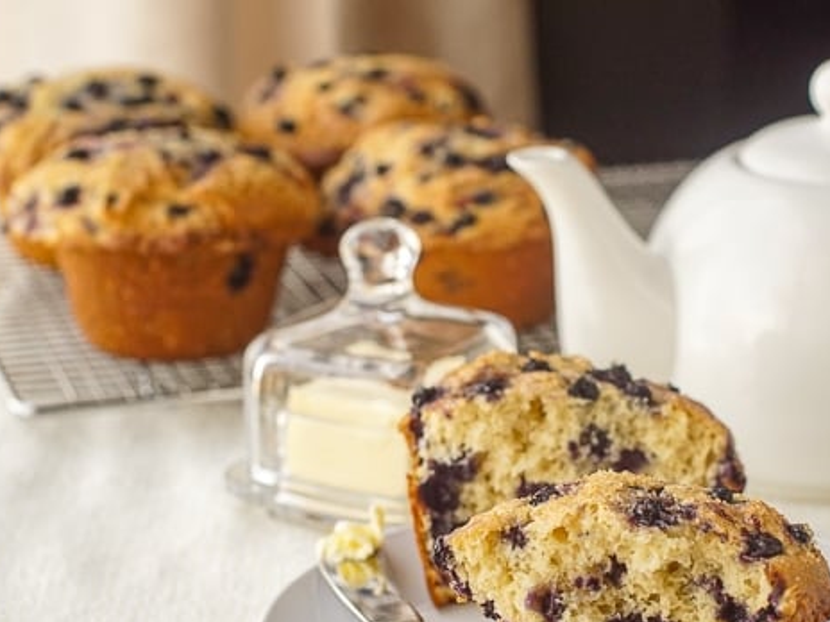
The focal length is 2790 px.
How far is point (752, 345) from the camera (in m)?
0.858
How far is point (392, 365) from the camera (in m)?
0.866
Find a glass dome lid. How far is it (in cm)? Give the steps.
Pixel: (351, 386)
Edge pixels: (272, 512), (419, 240)
Span in pixels = √((419 - 272)² + (512 - 240)²) = 309 px
Actual span ≈ 9.7 cm
Depth = focal length · actual span / span in pixels = 2790 · 9.7 / 309 = 87.6 cm
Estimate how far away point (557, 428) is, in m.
0.761
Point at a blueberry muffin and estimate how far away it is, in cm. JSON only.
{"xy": [644, 619], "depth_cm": 67.7}
